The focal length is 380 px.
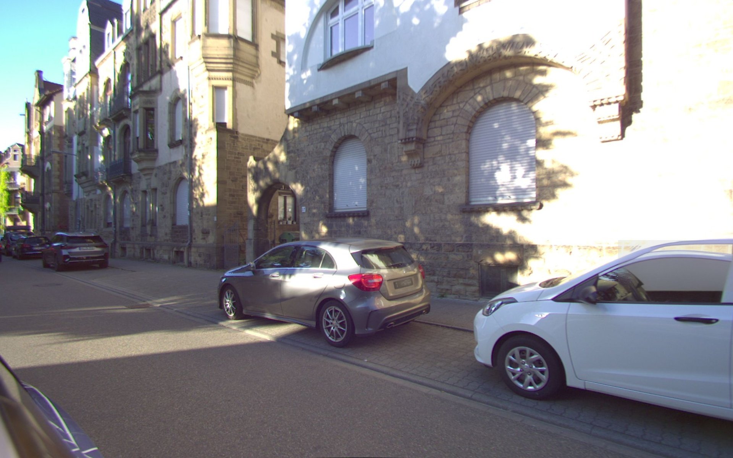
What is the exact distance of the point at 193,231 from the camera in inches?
633

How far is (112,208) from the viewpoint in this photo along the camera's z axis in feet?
75.7

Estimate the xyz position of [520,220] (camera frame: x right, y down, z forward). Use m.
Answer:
(3.02, -0.13, 7.18)

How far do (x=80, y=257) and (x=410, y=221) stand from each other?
48.7ft

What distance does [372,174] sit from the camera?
9.61 metres

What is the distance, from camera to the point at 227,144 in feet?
50.2

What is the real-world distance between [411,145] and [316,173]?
355 cm

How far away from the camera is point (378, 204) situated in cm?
944

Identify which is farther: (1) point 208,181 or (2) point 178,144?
(2) point 178,144

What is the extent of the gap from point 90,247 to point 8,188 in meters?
54.6

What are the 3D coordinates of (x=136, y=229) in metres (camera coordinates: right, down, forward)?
(-12.18, 0.09, 20.65)

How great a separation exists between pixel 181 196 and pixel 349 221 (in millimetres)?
10746

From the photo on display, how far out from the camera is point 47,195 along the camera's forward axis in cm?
3629

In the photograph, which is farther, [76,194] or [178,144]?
[76,194]

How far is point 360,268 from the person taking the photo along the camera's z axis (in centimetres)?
504

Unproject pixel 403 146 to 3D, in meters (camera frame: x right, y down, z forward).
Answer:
(0.96, -1.77, 8.57)

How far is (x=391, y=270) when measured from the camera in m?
5.15

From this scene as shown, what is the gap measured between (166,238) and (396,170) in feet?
44.6

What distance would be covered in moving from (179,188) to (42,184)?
3041 centimetres

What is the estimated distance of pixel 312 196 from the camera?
1113cm

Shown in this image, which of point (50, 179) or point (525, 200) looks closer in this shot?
point (525, 200)

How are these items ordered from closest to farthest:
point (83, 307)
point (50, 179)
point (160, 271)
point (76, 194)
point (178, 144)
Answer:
point (83, 307), point (160, 271), point (178, 144), point (76, 194), point (50, 179)

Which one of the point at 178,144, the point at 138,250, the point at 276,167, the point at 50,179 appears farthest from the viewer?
the point at 50,179
